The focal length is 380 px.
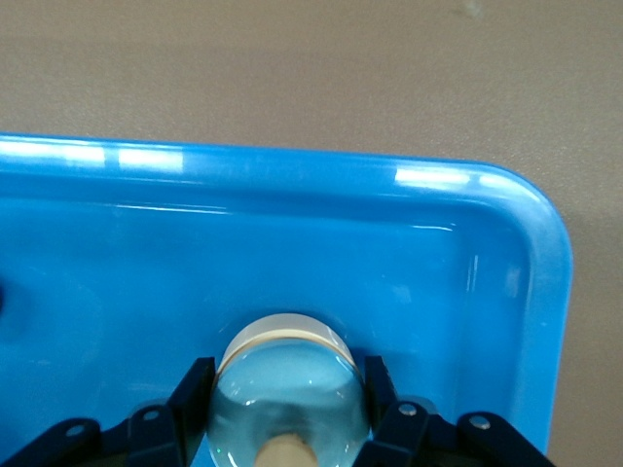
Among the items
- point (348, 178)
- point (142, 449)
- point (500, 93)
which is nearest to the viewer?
point (142, 449)

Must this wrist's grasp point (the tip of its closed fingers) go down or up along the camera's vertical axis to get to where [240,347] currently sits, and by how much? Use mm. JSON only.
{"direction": "up", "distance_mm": 19}

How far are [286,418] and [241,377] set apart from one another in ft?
0.064

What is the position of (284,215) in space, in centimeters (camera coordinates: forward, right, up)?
(15.6, -1.2, 0.8)

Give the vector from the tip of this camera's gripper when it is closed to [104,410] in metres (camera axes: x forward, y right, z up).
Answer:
(0.006, -0.084, -0.020)

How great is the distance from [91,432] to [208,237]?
7.9cm

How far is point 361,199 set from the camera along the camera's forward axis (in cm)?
12.4

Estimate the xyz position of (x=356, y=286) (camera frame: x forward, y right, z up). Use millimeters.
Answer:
(158, 18, -22)

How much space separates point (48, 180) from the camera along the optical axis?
0.134m

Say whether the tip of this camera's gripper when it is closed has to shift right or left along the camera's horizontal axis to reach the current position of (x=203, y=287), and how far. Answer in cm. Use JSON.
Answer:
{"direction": "left", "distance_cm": 3.6}

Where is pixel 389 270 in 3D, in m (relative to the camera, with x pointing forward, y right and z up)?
(0.156, 0.032, -0.015)

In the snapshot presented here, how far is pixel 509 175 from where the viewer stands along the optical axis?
0.119m

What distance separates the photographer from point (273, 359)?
12.5 cm

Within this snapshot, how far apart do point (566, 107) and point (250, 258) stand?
0.465 ft

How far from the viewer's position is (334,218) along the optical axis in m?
0.154

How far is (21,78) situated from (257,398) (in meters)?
0.163

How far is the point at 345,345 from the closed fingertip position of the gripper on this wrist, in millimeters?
31

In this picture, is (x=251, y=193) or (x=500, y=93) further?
(x=500, y=93)

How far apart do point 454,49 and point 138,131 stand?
0.437 ft

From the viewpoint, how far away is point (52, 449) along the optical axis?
0.096 m

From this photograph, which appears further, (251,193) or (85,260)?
(85,260)

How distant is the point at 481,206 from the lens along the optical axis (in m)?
0.122

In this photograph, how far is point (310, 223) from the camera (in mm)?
156

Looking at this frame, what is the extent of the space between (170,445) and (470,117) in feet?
0.499

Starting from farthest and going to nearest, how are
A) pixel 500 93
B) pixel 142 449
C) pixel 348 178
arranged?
pixel 500 93 → pixel 348 178 → pixel 142 449

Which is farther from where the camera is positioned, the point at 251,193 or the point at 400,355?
the point at 400,355

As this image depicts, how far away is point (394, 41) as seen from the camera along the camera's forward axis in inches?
5.88
